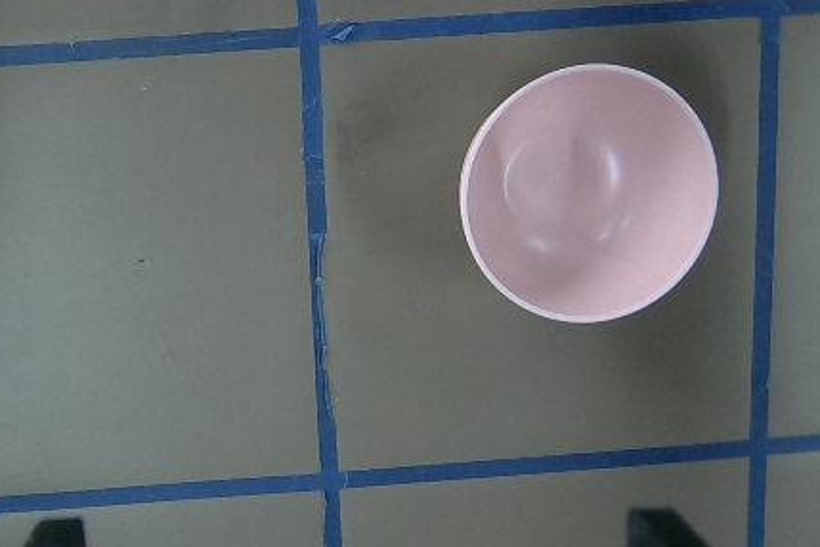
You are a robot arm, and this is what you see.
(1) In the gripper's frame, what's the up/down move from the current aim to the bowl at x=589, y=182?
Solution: 43 millimetres up.
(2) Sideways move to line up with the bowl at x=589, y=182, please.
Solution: 141 millimetres to the right.
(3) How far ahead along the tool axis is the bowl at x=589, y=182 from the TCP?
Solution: Roughly 301 millimetres.
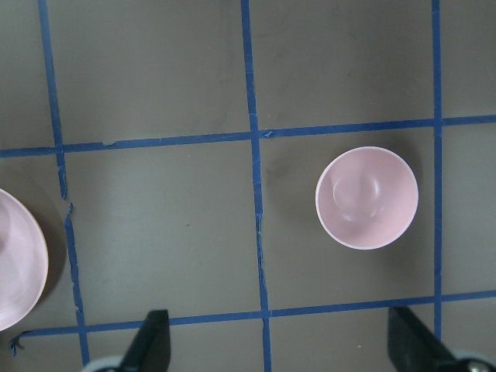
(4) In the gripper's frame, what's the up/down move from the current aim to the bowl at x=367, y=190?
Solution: 22 millimetres up.
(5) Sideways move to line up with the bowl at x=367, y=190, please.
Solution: 136 millimetres to the right.
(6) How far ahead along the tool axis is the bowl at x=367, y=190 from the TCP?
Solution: Roughly 305 millimetres.
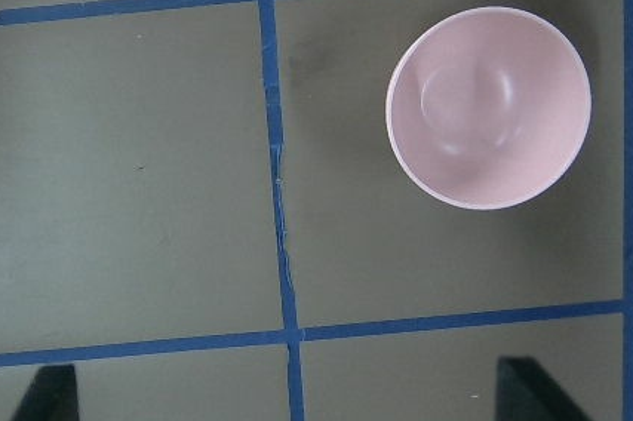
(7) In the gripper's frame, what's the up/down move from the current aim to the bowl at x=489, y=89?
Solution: 54 millimetres up.
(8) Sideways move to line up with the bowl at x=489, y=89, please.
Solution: 153 millimetres to the right.
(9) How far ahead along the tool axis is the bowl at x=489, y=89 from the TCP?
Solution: Roughly 296 millimetres.
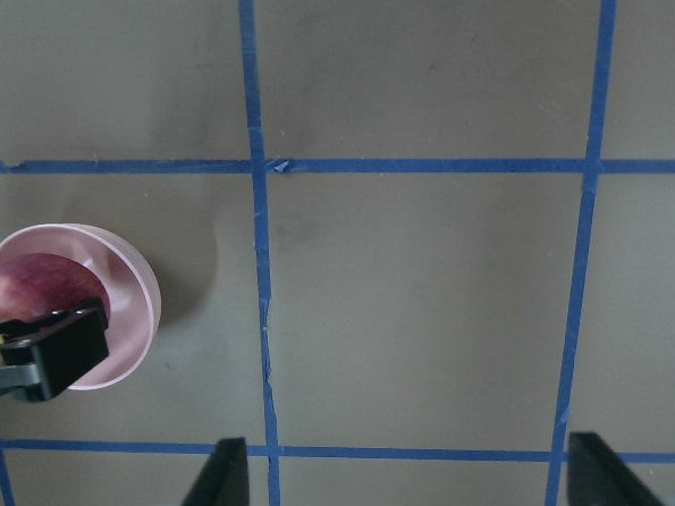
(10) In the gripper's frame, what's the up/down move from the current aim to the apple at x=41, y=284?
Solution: 24 millimetres up.
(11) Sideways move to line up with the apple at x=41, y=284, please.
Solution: 216 millimetres to the left.
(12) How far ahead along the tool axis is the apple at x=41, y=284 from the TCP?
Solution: Roughly 169 millimetres.
